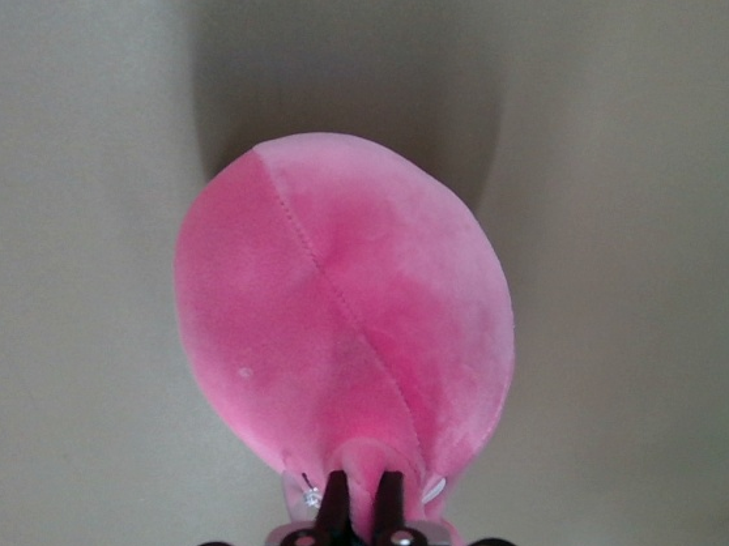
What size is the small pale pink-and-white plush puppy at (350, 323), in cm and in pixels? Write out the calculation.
True span: about 13.6 cm
Edge pixels: (193, 206), (493, 430)
Span in pixels = sqrt((493 - 193)^2 + (430 - 206)^2) = 374 px
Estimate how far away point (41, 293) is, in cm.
28.0
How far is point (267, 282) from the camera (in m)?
0.168
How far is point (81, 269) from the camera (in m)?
0.278
